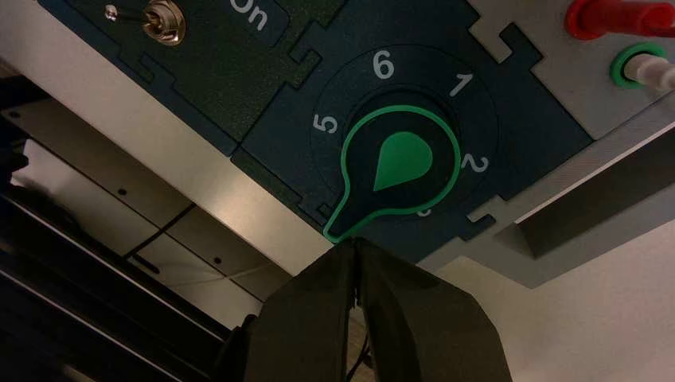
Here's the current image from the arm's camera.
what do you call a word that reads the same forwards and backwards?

it's called a palindrome.

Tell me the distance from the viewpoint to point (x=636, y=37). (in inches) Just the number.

4.1

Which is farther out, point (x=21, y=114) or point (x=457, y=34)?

point (x=21, y=114)

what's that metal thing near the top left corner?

it looks like a small metal toggle switch.

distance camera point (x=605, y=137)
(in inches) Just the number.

4.7

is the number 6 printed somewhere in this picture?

yes, it is

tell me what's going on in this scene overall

a dark panel has a round dial with a green outlined pointer and white numbers around it. there's a metal switch at the top left and red and pale plug-like pieces at the top right. dark gripper fingers reach in from the bottom edge.

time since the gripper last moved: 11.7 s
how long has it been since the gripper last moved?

it's been 11.7 s since the gripper last moved.

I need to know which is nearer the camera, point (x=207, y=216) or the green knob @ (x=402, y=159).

green knob @ (x=402, y=159)

